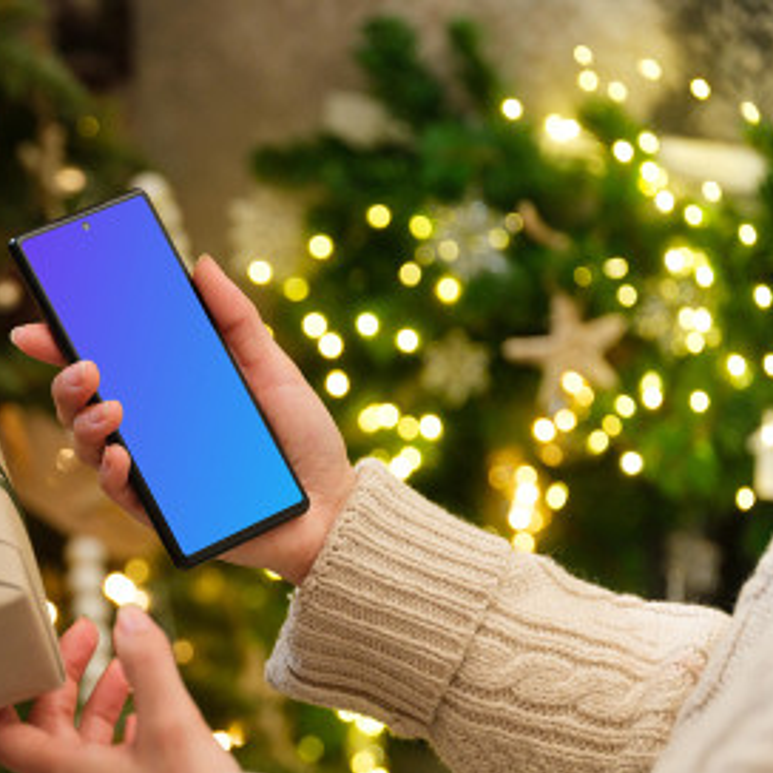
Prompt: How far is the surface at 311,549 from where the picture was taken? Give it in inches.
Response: 36.2 in.

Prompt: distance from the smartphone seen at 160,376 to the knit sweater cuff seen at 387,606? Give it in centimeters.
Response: 14.2 cm.

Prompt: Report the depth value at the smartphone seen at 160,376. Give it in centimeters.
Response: 91.4 cm.

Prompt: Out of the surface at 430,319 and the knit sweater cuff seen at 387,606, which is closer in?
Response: The knit sweater cuff seen at 387,606.

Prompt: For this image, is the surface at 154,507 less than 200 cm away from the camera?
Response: Yes.

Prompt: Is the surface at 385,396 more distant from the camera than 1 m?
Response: Yes.

